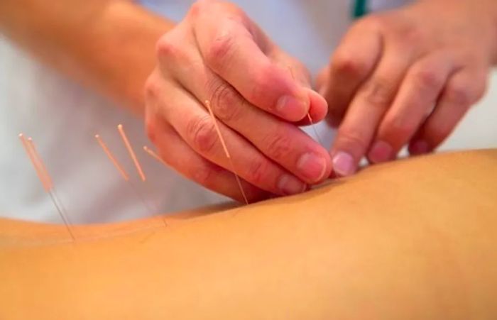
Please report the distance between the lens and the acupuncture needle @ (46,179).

42.9 centimeters

